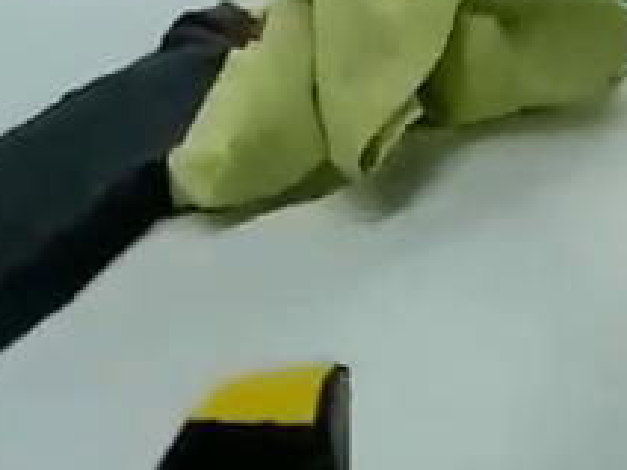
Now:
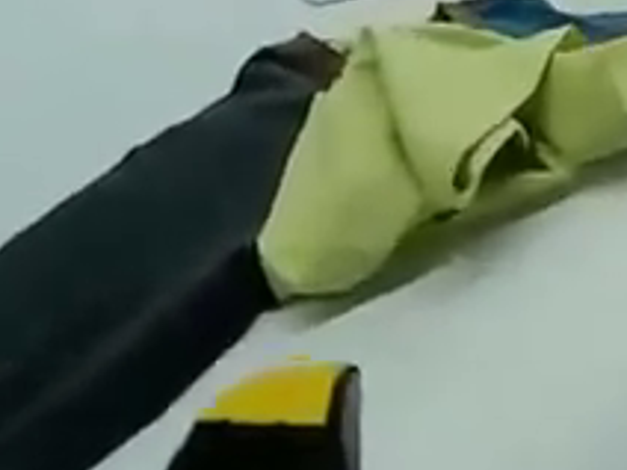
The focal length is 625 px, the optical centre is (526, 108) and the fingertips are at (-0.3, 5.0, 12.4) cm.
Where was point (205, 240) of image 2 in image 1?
[122, 165]
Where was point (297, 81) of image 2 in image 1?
[216, 40]
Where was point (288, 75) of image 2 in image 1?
[209, 35]
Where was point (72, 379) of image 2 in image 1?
out of view
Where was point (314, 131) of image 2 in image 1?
[230, 77]
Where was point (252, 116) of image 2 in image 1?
[174, 67]
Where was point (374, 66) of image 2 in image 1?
out of view
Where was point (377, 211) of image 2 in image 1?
[285, 145]
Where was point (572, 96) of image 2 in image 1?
[476, 58]
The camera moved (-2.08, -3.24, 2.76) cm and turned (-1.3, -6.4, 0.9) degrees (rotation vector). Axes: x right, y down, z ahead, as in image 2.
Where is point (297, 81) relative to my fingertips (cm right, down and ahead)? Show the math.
Match in image 1: (216, 40)
Lens distortion: too large to triangulate
Estimated depth ≈ 33.2 cm
Right of the camera ≈ -12.8 cm
Down from the camera ≈ -1.5 cm
From the fingertips = (right, down, depth) − fingertips = (-12.8, -1.5, 33.2) − (-0.3, 5.0, 12.4) = (-12.5, -6.5, 20.8) cm
Would closing now pinch that exact spot? no
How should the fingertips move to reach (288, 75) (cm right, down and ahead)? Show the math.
Match in image 1: (209, 35)
Lens distortion: too large to triangulate
Estimated depth ≈ 33.5 cm
Right of the camera ≈ -13.5 cm
Down from the camera ≈ -1.9 cm
From the fingertips = (right, down, depth) − fingertips = (-13.5, -1.9, 33.5) − (-0.3, 5.0, 12.4) = (-13.2, -6.9, 21.1) cm
Would closing now pinch that exact spot? no
